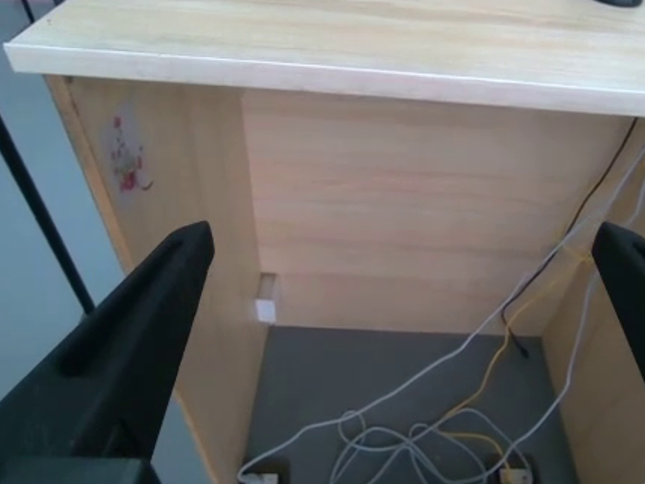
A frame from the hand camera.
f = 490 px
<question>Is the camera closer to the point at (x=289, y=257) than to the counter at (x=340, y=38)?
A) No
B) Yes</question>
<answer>A)</answer>
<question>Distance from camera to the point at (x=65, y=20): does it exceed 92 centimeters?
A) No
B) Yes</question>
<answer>A)</answer>
